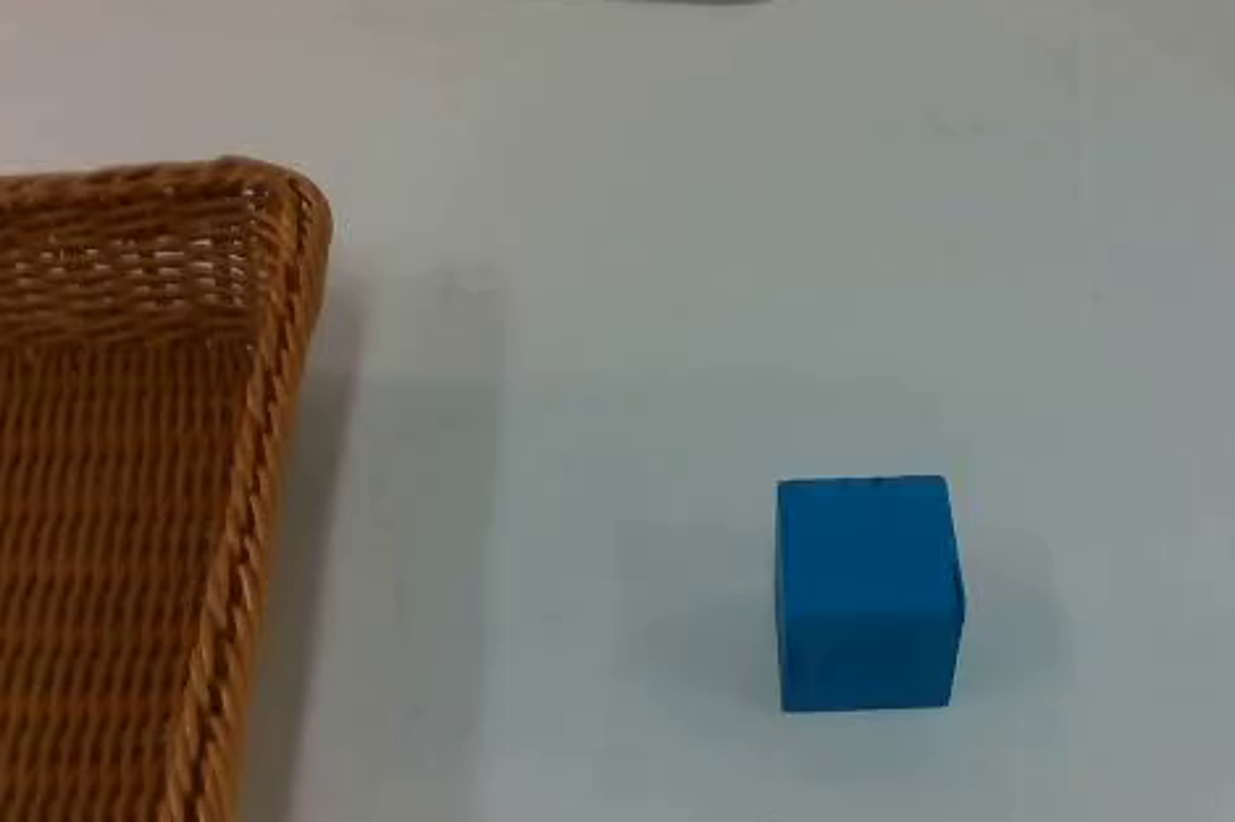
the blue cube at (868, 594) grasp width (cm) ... 5.1
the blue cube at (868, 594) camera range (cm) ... 43.3
